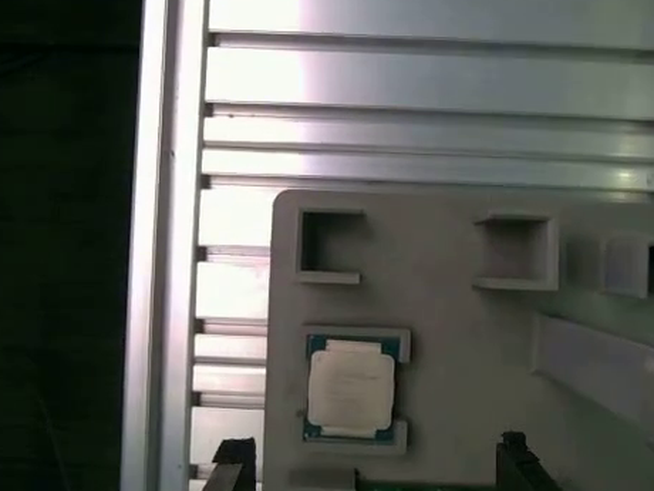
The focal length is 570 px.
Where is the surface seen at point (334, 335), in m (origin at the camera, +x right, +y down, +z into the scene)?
(0.004, 0.046, 0.294)

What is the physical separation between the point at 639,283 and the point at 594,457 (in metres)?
0.10

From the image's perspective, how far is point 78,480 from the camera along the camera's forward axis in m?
1.15

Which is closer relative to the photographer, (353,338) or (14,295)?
(353,338)

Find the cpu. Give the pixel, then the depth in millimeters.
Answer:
(351, 389), 289 millimeters

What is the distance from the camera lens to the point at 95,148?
1152mm

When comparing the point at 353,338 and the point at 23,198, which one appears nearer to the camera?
the point at 353,338

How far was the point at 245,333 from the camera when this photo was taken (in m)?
0.31

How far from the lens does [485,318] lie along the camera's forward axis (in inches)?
11.91

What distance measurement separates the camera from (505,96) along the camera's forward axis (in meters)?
0.31

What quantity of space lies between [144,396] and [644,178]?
302 mm

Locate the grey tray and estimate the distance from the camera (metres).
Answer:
[458,356], 0.303 metres

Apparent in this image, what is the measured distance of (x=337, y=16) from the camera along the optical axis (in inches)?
12.32

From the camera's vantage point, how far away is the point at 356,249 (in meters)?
0.30

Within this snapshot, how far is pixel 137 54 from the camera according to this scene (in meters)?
1.15

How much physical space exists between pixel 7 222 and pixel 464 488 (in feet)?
3.75

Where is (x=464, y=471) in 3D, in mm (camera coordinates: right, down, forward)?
(74, 121, 302)

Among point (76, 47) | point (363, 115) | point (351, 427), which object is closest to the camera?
point (351, 427)

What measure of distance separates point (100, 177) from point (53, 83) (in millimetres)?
215
